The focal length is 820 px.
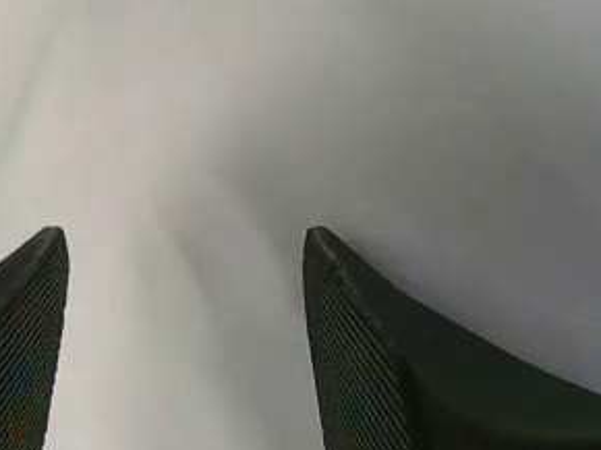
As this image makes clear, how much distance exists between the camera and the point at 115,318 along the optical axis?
0.625ft

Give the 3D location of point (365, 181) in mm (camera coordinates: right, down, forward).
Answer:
(11, -8, 151)

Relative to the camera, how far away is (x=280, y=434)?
166 mm

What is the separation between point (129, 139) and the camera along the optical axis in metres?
0.184

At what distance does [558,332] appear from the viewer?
0.136 m

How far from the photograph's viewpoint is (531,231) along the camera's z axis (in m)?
0.136

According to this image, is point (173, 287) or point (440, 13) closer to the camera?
point (440, 13)

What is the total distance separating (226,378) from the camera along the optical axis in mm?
173

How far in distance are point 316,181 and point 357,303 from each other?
0.052 meters

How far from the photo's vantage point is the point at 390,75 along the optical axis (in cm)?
14.5

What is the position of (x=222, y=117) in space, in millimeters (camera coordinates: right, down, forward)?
(-16, -22, 168)

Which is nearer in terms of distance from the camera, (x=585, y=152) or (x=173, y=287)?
(x=585, y=152)

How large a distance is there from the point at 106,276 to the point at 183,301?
25 millimetres

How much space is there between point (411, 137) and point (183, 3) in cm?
6.3

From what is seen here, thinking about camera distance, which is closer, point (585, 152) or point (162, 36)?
point (585, 152)

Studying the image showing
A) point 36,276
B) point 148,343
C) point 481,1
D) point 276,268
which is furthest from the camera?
point 148,343

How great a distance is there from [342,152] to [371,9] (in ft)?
0.087

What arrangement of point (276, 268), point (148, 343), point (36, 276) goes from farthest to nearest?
point (148, 343) > point (276, 268) > point (36, 276)

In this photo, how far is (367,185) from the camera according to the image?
0.151 metres

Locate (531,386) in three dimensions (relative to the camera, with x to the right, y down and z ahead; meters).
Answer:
(0.022, 0.015, 0.084)

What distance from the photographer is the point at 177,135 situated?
175 mm

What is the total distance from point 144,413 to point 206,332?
28 millimetres

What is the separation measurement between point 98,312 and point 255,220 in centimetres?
5.3
